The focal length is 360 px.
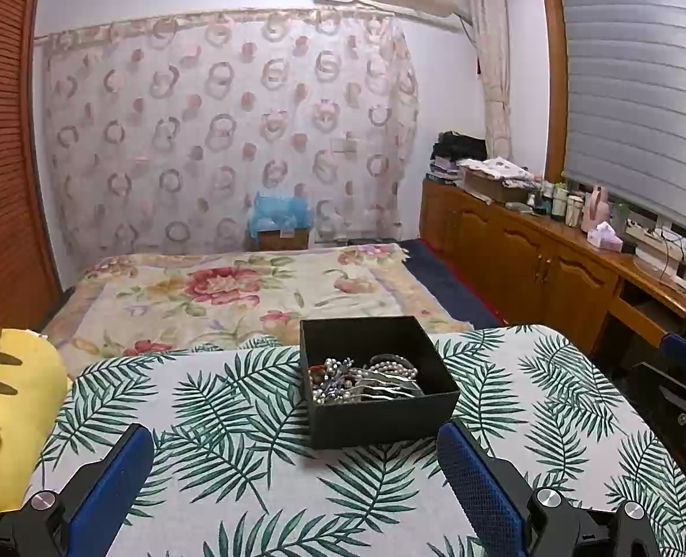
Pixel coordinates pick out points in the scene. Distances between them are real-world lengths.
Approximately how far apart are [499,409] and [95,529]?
375 mm

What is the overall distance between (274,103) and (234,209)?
70.0 centimetres

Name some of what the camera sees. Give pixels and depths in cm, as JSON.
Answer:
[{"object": "palm-leaf tablecloth", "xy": [239, 510], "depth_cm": 21.7}, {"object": "floral cover", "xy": [239, 291], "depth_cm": 116.2}, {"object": "black open box", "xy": [376, 412], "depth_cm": 26.8}]

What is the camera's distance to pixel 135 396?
1.020 feet

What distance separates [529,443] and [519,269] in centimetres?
146.8

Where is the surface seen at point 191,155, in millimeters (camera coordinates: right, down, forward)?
(-854, -744, 1855)

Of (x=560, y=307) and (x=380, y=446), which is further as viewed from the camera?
(x=560, y=307)

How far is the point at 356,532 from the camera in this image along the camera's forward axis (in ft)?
0.687

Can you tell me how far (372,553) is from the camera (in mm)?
194

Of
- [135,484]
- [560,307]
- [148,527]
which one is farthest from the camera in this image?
[560,307]

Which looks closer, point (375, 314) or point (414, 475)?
point (414, 475)

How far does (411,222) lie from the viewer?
8.072ft

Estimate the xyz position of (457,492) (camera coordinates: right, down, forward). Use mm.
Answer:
(38, 63, 90)

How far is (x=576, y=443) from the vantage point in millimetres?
290

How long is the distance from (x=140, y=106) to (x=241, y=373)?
198.2 centimetres

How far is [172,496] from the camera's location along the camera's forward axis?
0.216 m

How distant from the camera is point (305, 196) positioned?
2180mm

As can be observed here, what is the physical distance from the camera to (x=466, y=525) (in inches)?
8.48
